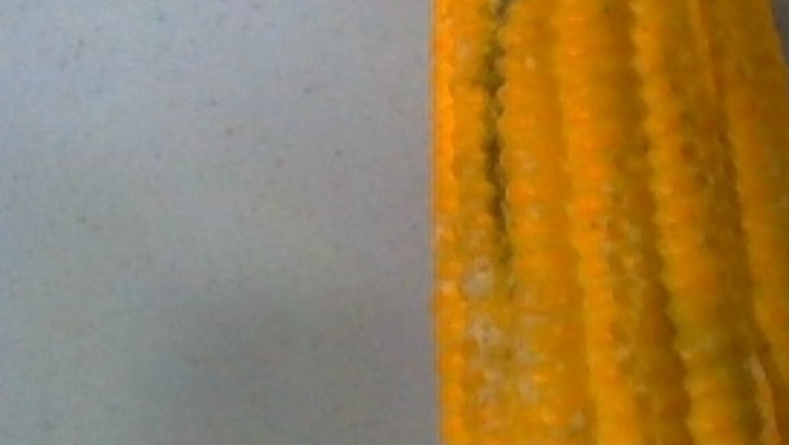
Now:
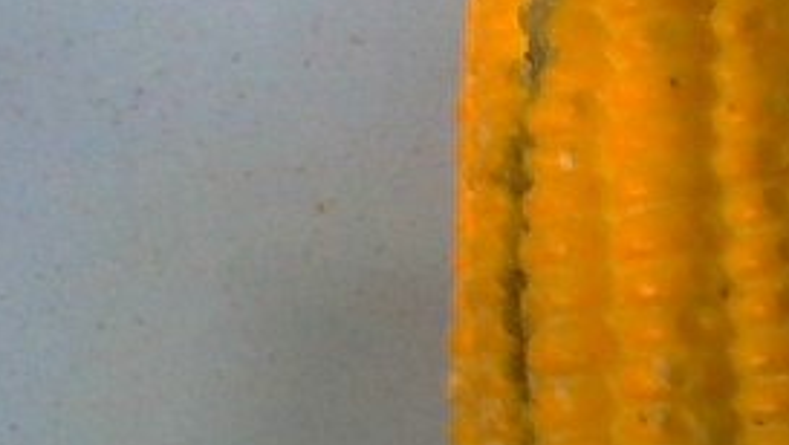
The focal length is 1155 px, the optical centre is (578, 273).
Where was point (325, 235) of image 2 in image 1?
[235, 157]
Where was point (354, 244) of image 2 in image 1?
[258, 164]
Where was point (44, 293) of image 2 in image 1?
[2, 202]
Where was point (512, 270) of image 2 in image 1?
moved
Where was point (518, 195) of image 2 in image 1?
moved
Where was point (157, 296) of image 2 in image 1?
[97, 204]
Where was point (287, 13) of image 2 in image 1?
out of view
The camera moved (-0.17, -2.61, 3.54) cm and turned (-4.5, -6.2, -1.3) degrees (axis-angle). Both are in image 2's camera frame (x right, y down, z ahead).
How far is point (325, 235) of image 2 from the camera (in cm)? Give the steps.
Same point in image 1: (235, 157)
Lens distortion: small
Without the rotation = (235, 157) rotated by (4.5, 6.2, 1.3) degrees = (368, 62)
Disparity in y = 62 - 235 = -173 px
Pixels from centre = 62 - 273 = -211 px
Depth = (focal length * move down - pixels from centre * move ahead) / disparity = (1155 * (-2.61) - (-211) * 3.54) / (-173) = (-3014.55 - (-746.94)) / (-173) = -2267.61 / (-173) = 13.1 cm
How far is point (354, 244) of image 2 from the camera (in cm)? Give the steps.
Same point in image 1: (258, 164)
Lens distortion: small
Without the rotation = (258, 164) rotated by (4.5, 6.2, 1.3) degrees = (390, 69)
Disparity in y = 69 - 244 = -175 px
Pixels from centre = 69 - 273 = -204 px
Depth = (focal length * move down - pixels from centre * move ahead) / disparity = (1155 * (-2.61) - (-204) * 3.54) / (-175) = (-3014.55 - (-722.16)) / (-175) = -2292.39 / (-175) = 13.1 cm
